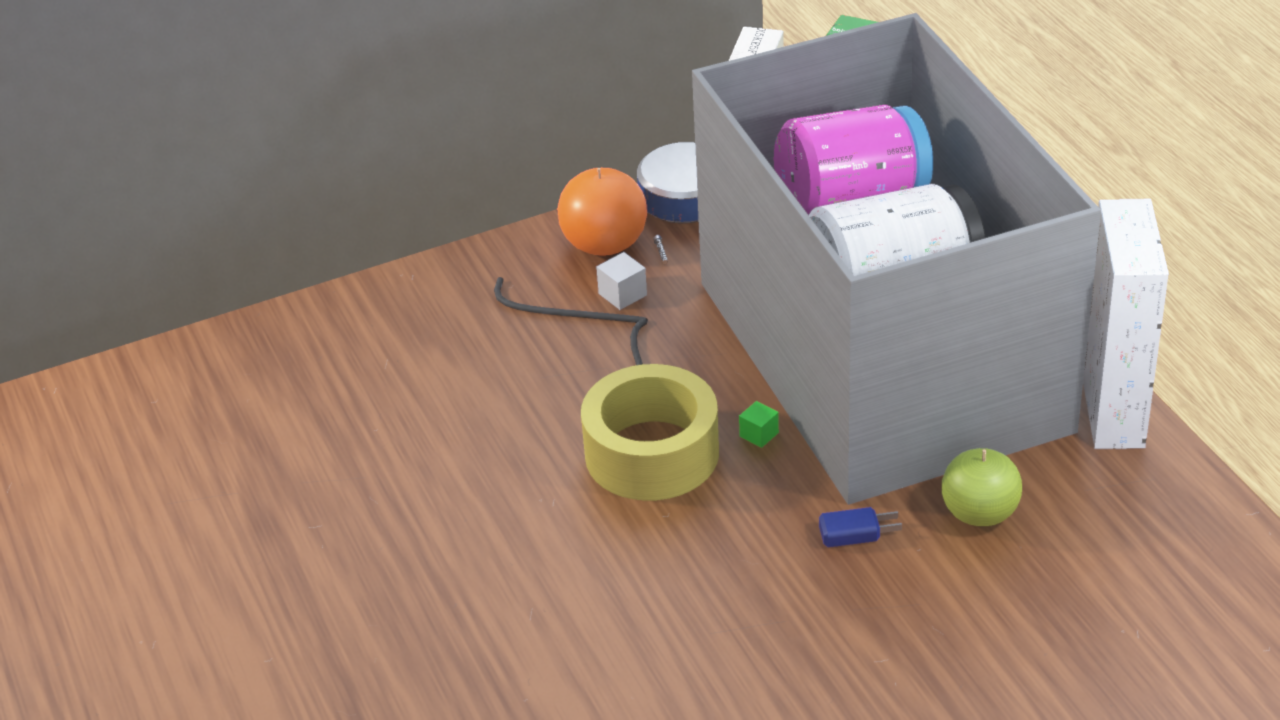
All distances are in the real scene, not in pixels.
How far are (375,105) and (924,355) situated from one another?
2.491ft

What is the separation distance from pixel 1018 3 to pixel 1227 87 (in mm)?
381

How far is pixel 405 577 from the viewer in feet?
5.39

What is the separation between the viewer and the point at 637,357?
1.81 meters

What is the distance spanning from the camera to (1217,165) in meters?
3.10

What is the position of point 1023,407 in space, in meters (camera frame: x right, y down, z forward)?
(0.297, 0.037, 1.681)

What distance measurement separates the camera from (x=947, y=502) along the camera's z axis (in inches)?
64.44

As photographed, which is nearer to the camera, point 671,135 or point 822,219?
point 822,219

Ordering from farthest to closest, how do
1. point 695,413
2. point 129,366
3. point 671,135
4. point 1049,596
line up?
point 671,135
point 129,366
point 695,413
point 1049,596

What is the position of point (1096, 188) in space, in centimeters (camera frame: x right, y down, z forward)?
(64.6, -24.3, 307.5)

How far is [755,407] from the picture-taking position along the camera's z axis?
1.73 metres

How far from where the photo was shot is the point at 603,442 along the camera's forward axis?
5.491ft

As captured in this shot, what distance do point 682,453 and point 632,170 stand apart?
0.72 metres

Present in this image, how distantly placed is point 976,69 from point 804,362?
68.61 inches

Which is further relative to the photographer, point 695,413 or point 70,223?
point 70,223

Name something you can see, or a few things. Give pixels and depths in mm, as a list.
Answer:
- charger [854, 526]: 1635 mm
- block [759, 424]: 1718 mm

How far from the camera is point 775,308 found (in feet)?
5.62

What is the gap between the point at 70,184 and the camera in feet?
6.74
